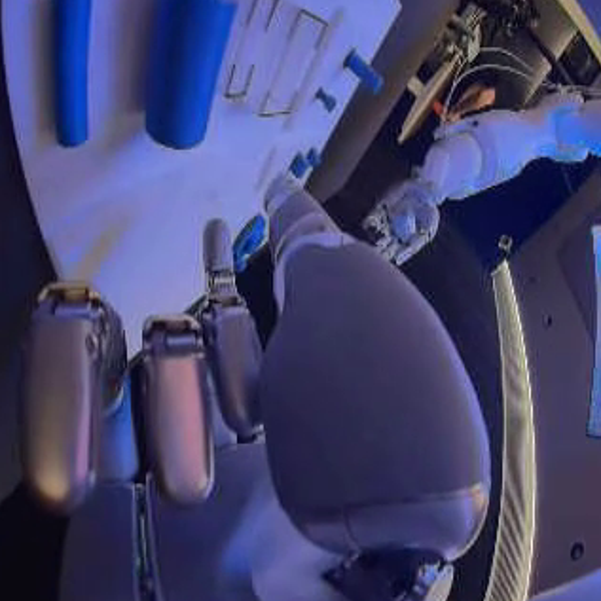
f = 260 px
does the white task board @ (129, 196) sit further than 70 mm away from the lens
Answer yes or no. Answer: Yes
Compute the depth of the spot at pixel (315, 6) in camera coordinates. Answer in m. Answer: Looks like 0.14 m.
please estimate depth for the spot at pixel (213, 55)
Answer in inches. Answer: About 3 in from the camera.
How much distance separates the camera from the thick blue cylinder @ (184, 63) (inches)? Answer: It's about 3 in away.
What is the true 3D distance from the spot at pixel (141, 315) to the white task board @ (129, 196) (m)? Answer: I'd say 0.14 m.
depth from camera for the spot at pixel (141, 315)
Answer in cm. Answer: Depth: 24 cm.
